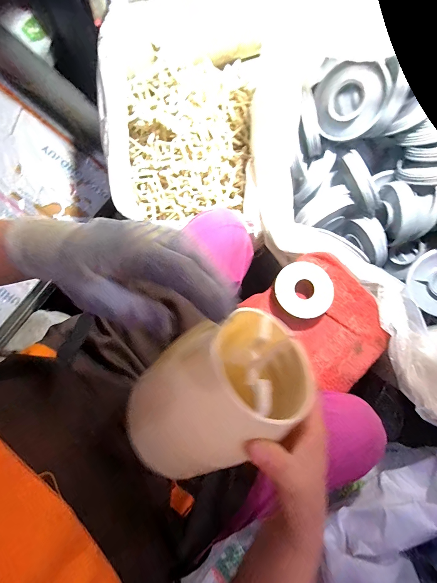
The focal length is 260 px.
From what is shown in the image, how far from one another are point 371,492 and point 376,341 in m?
0.27

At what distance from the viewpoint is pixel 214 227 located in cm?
40.8

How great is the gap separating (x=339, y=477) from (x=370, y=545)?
0.16 metres

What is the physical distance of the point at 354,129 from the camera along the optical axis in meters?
0.53

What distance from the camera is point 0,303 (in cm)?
67.9

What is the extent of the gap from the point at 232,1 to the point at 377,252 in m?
0.61

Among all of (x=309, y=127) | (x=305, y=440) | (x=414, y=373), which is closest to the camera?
(x=305, y=440)

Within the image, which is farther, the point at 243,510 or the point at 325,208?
the point at 325,208

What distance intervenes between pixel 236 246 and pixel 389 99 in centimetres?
40.7

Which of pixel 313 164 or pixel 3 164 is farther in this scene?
pixel 3 164

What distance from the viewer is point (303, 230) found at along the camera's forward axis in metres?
0.55

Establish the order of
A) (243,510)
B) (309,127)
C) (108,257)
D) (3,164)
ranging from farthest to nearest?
(3,164) → (309,127) → (243,510) → (108,257)

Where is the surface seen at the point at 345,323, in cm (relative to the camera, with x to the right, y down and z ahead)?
(22.9, 5.8, 46.4)

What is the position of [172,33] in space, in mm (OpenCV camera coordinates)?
(-99, -554, 554)

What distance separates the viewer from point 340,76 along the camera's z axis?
1.652ft

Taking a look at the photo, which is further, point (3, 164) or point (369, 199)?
point (3, 164)

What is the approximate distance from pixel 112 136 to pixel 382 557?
2.838ft

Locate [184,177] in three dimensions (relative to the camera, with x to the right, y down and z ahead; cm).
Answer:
(-7.0, -23.7, 53.6)

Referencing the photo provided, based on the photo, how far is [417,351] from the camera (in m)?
0.43

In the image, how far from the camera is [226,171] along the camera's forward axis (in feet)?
1.80

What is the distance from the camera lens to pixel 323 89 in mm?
528

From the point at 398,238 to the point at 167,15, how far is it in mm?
687

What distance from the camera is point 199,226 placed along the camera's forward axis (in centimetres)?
41.5
